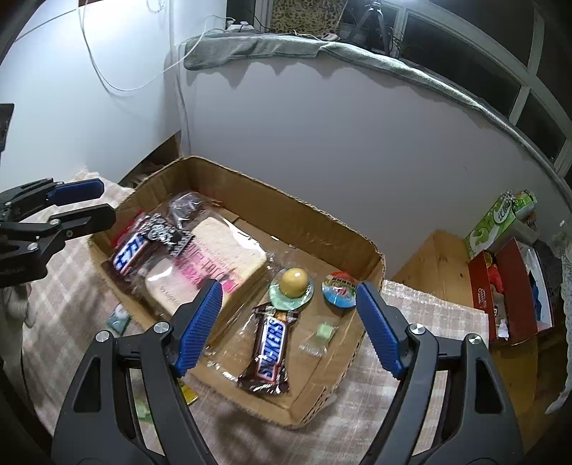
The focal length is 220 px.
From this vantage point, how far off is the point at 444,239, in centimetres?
I'd say 62 centimetres.
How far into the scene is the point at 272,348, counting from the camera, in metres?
About 0.16 metres.
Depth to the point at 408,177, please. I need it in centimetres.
55 centimetres from the camera.
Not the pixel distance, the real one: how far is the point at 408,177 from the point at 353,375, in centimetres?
About 56 centimetres.
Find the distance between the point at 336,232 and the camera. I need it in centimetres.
21 centimetres from the camera.
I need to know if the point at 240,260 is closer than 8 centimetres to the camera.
nope
